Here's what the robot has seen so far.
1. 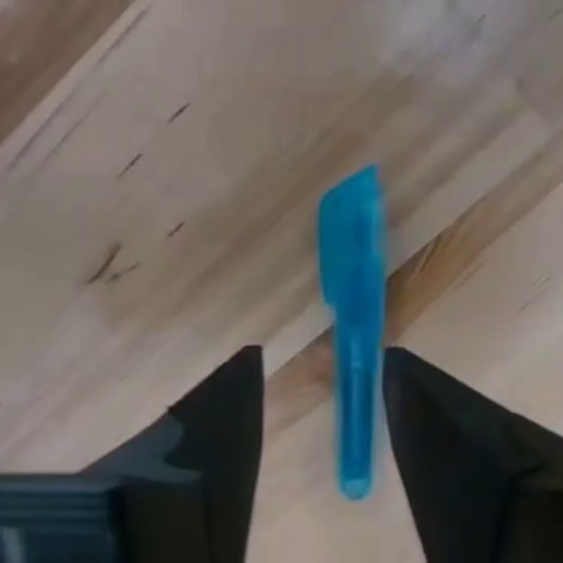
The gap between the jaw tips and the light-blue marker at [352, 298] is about 0.024 m.
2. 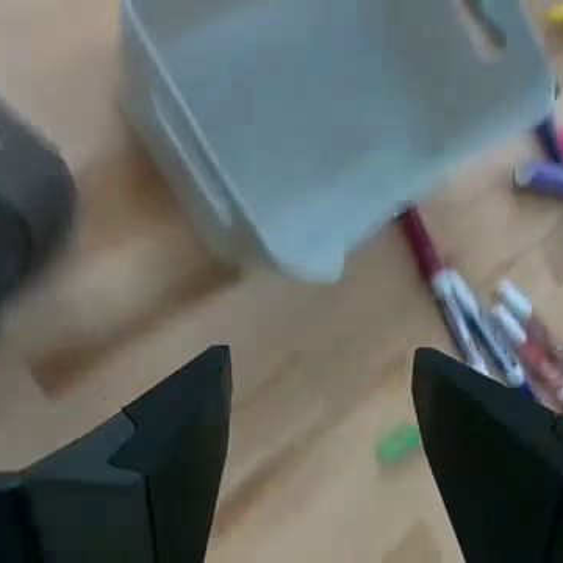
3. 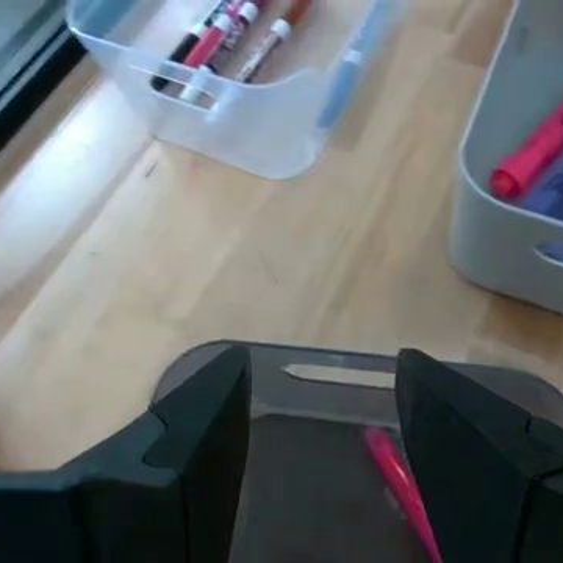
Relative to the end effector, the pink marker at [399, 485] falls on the right.
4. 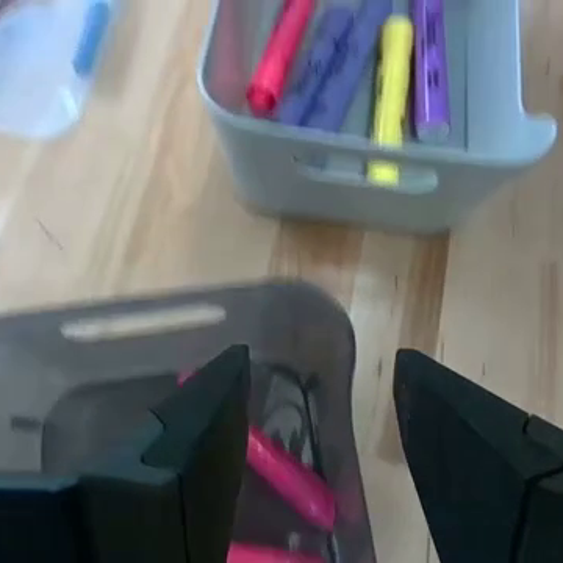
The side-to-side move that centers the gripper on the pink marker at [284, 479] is 0.011 m left.
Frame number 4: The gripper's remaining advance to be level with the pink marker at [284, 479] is 0.075 m.
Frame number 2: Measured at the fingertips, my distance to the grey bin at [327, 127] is 0.220 m.
